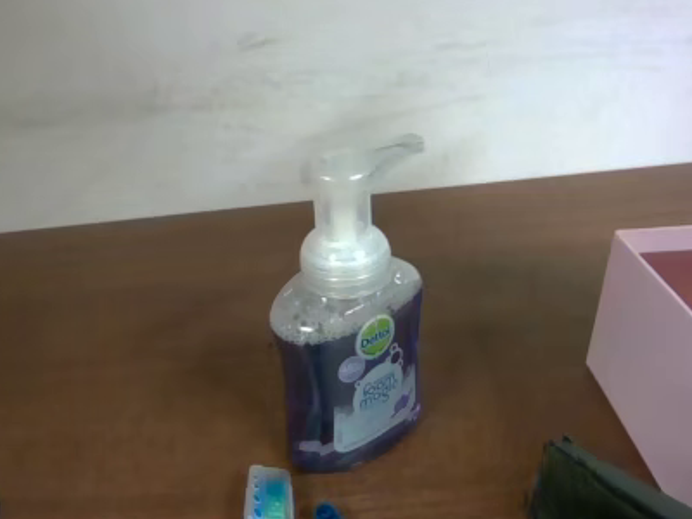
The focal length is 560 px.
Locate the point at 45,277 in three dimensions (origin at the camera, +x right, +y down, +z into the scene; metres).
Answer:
(-0.292, 0.017, 0.511)

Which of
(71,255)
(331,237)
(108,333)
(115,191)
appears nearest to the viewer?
(331,237)

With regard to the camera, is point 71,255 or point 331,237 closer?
point 331,237

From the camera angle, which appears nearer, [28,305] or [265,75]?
[28,305]

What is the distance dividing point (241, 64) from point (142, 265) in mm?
222

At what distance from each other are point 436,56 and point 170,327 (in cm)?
36.7

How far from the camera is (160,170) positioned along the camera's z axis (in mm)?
599

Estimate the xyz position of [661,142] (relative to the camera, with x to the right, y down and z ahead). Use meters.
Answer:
(0.325, -0.121, 0.638)

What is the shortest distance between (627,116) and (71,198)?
600 mm

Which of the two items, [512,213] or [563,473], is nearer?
[563,473]

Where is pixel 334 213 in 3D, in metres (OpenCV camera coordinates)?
(-0.006, -0.020, 0.246)

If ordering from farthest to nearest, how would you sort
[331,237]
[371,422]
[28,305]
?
[28,305] > [371,422] > [331,237]

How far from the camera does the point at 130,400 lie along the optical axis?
35.6cm

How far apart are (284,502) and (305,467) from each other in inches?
1.10

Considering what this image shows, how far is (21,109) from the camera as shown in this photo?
55.3 centimetres

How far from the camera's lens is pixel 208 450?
318 mm

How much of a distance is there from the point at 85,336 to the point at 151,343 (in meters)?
0.061

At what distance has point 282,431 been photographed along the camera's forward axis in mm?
329

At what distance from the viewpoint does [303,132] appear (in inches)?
23.47

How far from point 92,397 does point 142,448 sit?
0.068 m

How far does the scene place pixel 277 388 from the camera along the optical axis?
1.191ft

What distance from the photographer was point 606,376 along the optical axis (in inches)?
13.64

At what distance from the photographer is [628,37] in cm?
58.1
